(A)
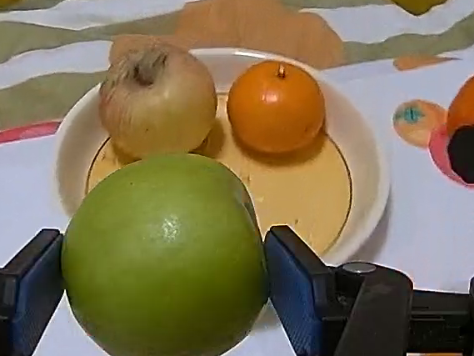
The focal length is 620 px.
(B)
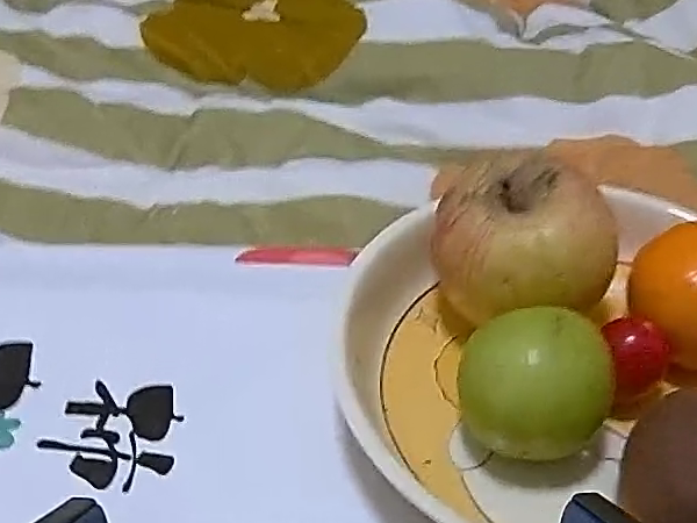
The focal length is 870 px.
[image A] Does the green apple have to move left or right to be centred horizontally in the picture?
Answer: right
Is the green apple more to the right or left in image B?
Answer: right
